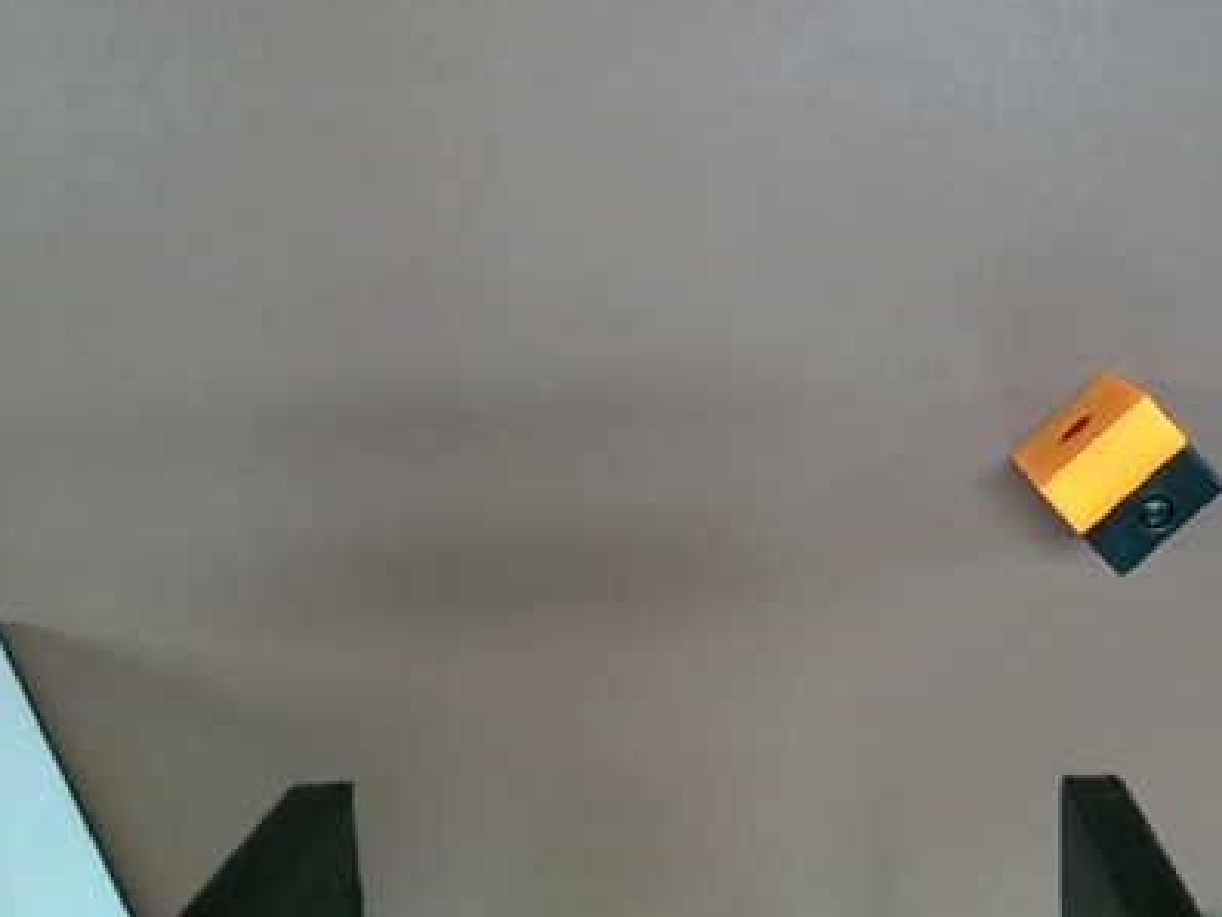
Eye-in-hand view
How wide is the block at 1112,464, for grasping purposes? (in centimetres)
9.0
